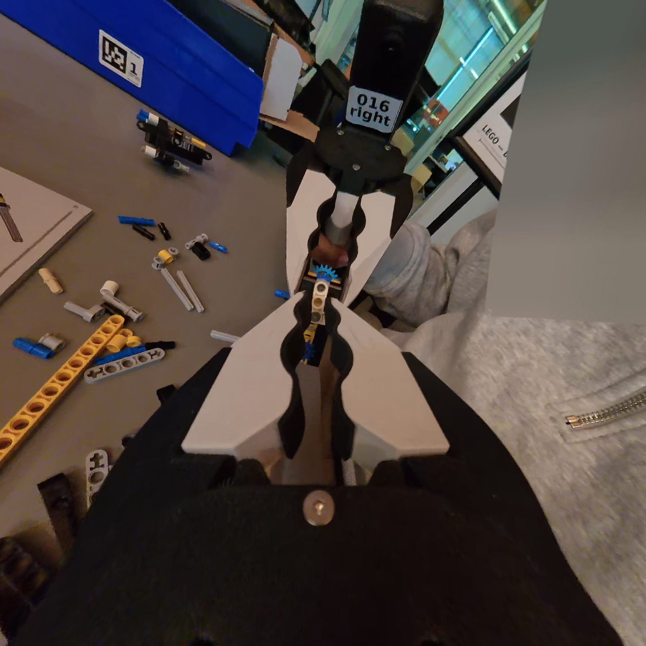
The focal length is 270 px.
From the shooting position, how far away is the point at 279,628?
3.8 centimetres

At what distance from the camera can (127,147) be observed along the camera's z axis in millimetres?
268

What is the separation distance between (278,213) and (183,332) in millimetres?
245

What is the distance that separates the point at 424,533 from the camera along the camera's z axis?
0.154 ft

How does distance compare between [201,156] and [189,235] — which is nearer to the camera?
[189,235]

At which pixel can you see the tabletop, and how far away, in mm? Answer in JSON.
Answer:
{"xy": [87, 146], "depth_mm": 237}

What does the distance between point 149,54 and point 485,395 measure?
47.2 cm

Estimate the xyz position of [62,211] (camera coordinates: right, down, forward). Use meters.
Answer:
(-0.178, -0.076, 0.185)

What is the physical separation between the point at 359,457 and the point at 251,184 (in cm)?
39.3

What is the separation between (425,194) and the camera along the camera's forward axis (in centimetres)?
429.2

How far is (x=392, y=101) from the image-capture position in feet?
0.631

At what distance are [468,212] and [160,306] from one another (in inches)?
108.60

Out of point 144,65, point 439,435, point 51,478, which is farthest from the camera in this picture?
point 144,65

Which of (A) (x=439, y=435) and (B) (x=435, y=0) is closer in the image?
(A) (x=439, y=435)

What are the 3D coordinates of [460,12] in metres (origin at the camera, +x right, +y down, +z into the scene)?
(2.075, -4.692, 4.102)

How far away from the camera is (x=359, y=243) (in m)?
0.175

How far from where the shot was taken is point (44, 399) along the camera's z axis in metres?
0.123

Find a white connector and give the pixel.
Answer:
(320, 297)

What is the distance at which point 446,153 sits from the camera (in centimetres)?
407.6
